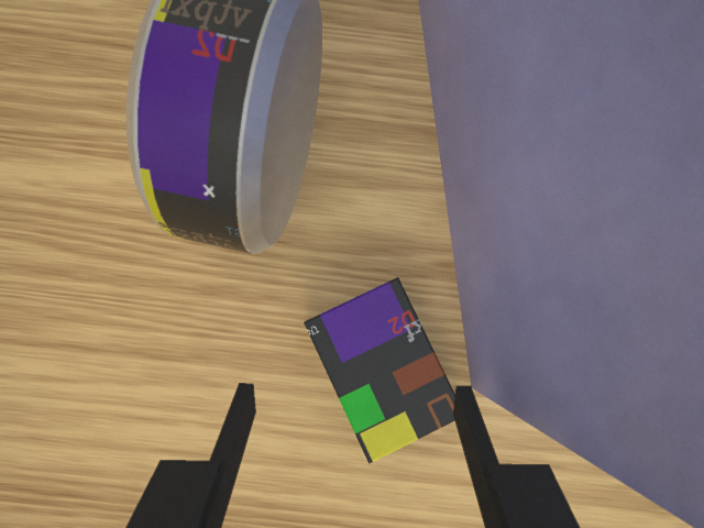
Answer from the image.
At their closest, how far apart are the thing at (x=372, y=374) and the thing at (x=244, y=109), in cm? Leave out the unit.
3.1
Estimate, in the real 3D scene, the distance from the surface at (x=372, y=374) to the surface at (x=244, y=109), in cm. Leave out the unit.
10.4
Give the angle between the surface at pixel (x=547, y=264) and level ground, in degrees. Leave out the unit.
90
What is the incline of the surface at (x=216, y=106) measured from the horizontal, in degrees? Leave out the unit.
21
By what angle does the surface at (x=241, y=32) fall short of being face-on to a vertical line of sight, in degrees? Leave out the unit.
9
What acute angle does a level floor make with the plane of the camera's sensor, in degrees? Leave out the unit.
6
